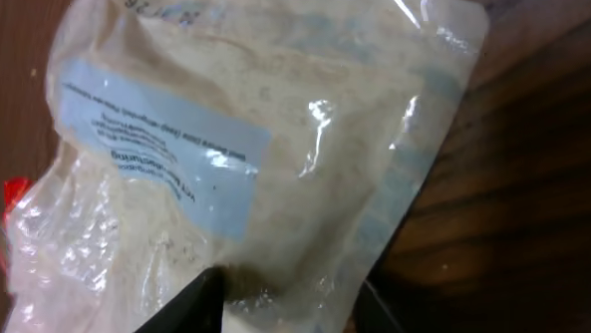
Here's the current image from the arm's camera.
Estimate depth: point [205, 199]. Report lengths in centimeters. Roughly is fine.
~9 cm.
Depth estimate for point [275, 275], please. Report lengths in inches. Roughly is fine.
~4 in.
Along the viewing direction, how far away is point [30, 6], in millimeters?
~196 mm.
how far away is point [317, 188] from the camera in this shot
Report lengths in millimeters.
~81 mm.
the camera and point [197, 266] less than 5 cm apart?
No.
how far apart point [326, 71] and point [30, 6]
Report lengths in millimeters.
~220 mm.
